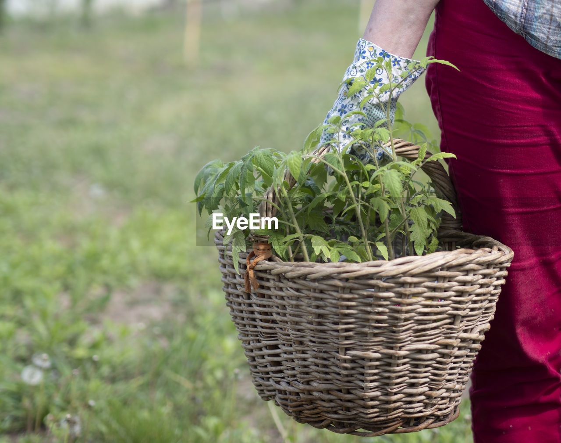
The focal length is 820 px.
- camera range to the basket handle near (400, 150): 121.0cm
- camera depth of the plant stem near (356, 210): 116.4cm
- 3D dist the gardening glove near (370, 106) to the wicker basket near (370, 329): 33.7cm
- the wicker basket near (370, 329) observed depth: 106.9cm
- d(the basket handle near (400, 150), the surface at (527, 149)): 18.1cm
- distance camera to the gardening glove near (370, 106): 120.2cm
